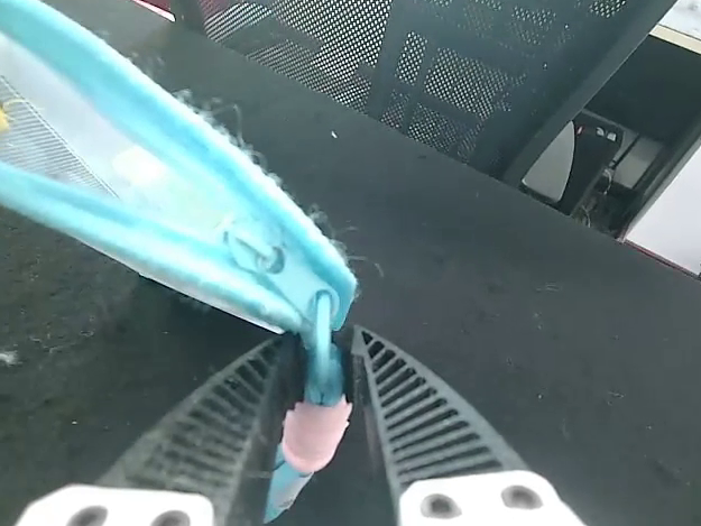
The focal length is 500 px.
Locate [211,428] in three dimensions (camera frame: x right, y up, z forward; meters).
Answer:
(-0.027, -0.032, 0.097)

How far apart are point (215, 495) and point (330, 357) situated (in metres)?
0.054

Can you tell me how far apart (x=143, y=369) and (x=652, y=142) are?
1.451m

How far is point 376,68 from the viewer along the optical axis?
48.4cm

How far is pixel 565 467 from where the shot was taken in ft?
0.844

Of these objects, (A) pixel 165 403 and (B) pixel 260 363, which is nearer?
(B) pixel 260 363

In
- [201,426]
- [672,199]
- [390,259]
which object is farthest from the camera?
[672,199]

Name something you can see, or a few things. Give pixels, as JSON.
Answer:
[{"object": "pouch", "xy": [136, 185]}, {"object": "zipper slider", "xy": [256, 256]}]

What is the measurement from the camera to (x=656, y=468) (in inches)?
10.48

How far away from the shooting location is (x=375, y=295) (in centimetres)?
31.5

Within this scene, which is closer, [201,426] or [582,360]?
[201,426]

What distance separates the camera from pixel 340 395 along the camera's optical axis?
0.138 metres

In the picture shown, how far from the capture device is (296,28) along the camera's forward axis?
1.621 ft

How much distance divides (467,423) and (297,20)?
477 mm

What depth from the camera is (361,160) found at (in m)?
0.416

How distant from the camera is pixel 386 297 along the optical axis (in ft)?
1.035

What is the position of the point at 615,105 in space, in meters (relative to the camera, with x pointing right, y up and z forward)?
(0.695, 0.412, 1.322)

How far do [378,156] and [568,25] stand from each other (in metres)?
0.174
